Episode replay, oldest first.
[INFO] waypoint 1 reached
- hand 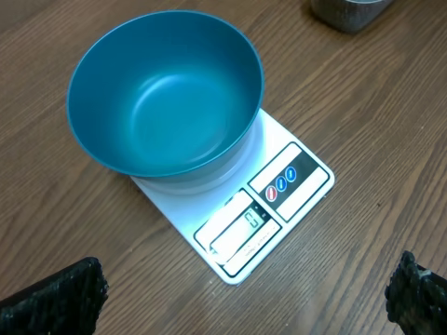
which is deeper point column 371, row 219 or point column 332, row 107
point column 332, row 107

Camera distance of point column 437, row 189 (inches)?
11.6 inches

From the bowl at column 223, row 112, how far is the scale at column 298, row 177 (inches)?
4.0 inches

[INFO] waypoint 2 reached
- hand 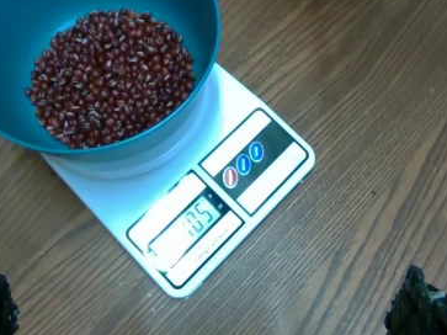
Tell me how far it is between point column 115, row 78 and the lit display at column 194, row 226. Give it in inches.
4.8 inches

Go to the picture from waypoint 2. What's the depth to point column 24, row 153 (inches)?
12.8 inches

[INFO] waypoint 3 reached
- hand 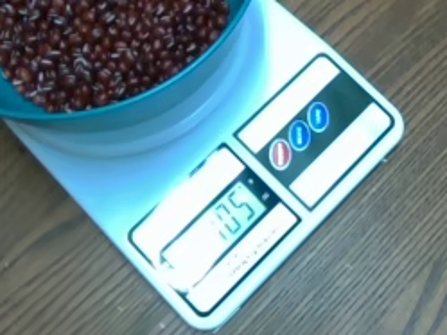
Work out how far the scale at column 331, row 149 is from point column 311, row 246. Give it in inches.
2.0 inches

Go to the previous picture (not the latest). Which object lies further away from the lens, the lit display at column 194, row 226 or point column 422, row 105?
point column 422, row 105

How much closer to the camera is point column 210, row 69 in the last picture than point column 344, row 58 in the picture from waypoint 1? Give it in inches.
4.9 inches

